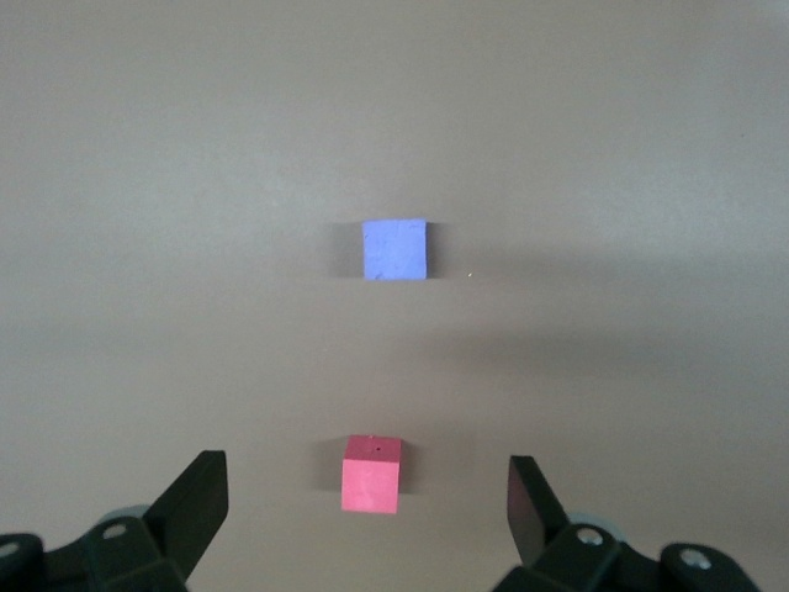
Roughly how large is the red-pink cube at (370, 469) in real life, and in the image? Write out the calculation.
Physical size ≈ 8.2 cm
Edge pixels: (368, 512), (373, 435)
Apparent size = √((373 - 368)² + (512 - 435)²) = 77 px
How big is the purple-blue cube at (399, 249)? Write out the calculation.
Physical size ≈ 6.1 cm
Edge pixels: (364, 249), (425, 249)
Apparent size = 425 - 364 = 61 px
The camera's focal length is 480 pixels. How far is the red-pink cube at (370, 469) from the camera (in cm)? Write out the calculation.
Depth = focal length · physical size / apparent size = 480 · 8.2 / 77 = 51.1 cm
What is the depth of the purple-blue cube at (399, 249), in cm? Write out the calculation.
Depth = focal length · physical size / apparent size = 480 · 6.1 / 61 = 48.0 cm
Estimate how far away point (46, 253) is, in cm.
53.8
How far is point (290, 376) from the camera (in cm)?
55.2
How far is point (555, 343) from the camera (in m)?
0.540
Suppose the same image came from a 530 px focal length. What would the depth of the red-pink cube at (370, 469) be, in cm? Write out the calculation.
Depth = focal length · physical size / apparent size = 530 · 8.2 / 77 = 56.4 cm
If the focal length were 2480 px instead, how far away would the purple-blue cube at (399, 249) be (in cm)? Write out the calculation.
Depth = focal length · physical size / apparent size = 2480 · 6.1 / 61 = 248.0 cm
